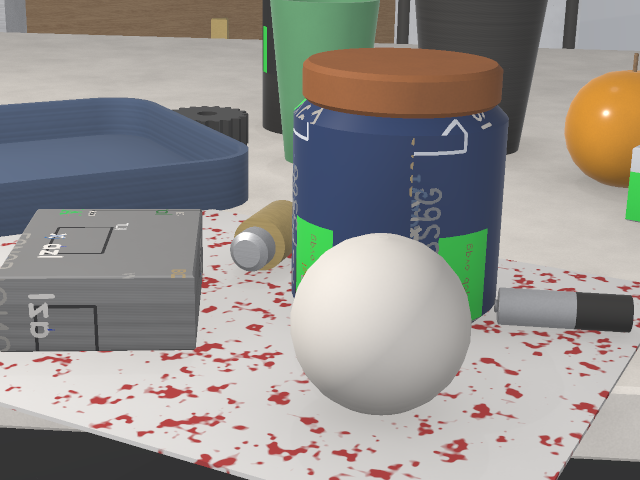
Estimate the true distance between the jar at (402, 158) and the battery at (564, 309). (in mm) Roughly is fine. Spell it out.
Eighty-nine millimetres.
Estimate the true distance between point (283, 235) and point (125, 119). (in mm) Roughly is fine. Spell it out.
Two hundred ninety millimetres.
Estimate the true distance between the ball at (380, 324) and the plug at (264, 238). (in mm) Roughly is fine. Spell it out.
One hundred fifty-two millimetres.
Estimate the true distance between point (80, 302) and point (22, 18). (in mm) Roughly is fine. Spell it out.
One thousand five hundred ninety-five millimetres.
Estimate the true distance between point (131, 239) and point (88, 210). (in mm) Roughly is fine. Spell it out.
Forty-six millimetres.
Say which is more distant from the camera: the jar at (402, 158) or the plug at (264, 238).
The plug.
